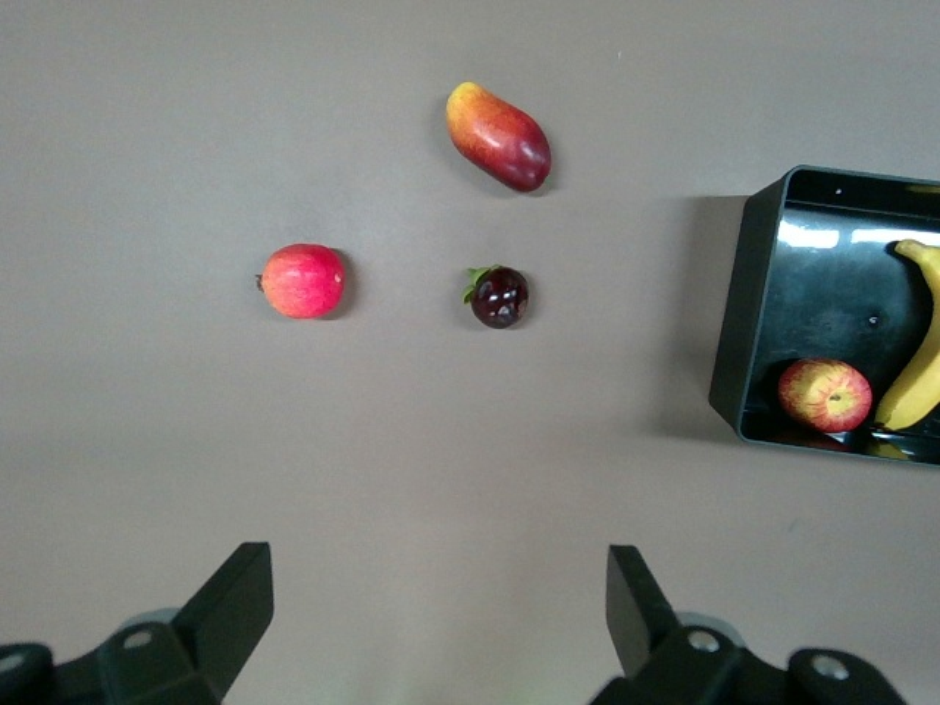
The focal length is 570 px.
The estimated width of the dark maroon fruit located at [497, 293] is 6 centimeters.
